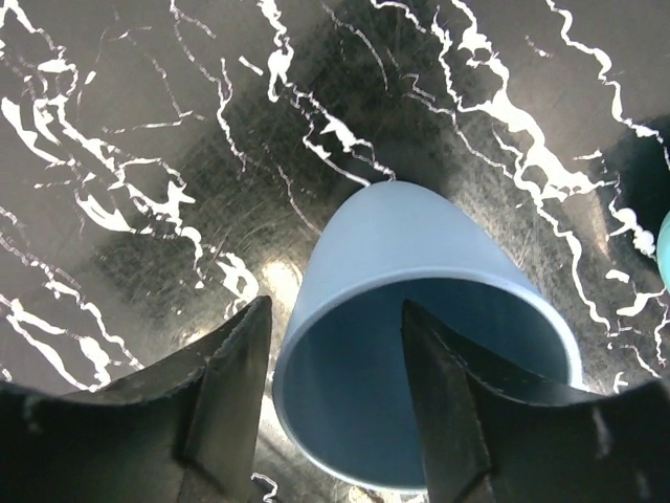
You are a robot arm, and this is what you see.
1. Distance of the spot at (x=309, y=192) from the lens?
19.5 cm
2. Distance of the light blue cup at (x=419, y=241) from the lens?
10.7 cm
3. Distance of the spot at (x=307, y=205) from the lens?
19.8 cm
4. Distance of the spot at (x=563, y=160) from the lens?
18.1 cm
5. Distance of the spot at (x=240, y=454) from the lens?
10.5 cm
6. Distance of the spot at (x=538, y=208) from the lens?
19.0 cm
